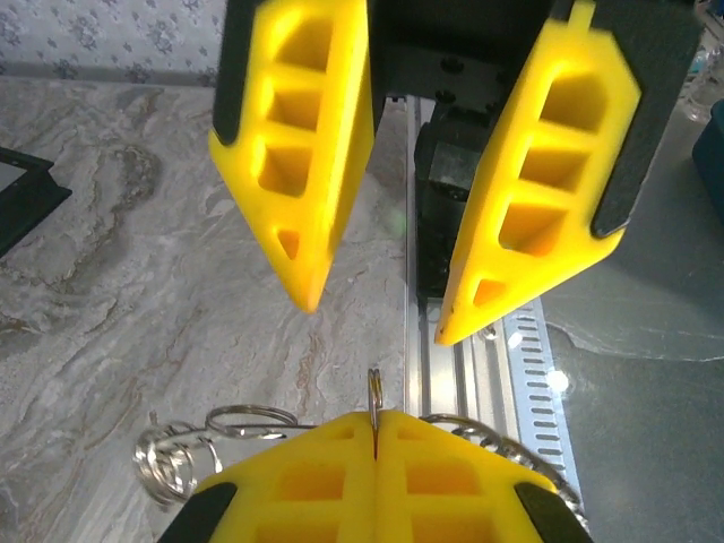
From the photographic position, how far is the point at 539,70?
3.03 inches

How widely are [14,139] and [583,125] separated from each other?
68.0cm

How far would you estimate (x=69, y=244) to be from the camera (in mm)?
447

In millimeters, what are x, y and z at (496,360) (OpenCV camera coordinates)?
(112, 77, 388)

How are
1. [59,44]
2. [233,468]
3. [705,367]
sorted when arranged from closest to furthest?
1. [233,468]
2. [705,367]
3. [59,44]

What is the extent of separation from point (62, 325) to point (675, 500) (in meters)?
0.518

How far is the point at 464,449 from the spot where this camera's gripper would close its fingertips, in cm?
2.6

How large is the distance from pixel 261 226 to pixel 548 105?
0.060m

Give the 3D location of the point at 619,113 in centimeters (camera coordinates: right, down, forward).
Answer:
(4.4, -2.8, 7.7)

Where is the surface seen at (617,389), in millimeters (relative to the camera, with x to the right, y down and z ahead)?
(212, 100, 374)

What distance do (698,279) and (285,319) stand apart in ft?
1.358

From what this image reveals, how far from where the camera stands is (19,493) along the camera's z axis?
1.020 ft

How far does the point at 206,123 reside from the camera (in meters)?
0.577

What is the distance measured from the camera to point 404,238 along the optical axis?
0.469 meters

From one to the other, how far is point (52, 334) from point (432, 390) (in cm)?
33.4

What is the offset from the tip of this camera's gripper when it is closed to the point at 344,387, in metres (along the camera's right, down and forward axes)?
(-0.020, 0.060, 0.275)

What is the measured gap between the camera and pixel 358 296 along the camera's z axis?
42.2 centimetres

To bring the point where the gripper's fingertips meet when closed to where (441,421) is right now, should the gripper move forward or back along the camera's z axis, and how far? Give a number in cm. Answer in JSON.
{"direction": "forward", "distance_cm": 25.2}

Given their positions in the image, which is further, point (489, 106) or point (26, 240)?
point (26, 240)

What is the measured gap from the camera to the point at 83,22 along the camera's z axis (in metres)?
0.642

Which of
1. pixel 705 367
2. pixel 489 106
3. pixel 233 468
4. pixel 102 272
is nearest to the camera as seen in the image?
pixel 233 468

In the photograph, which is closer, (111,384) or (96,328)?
(111,384)

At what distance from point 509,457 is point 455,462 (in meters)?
0.301

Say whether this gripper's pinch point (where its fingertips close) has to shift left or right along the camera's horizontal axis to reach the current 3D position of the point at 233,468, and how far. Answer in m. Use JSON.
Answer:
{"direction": "left", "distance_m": 0.022}

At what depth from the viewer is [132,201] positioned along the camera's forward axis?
48.7 centimetres

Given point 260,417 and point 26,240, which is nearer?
point 260,417

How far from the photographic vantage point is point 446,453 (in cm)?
7.2
